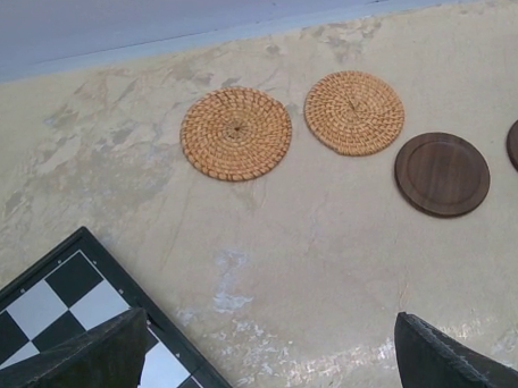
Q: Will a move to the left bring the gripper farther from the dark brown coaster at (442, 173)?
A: yes
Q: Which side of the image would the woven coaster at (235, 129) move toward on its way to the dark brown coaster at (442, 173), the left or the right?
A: right
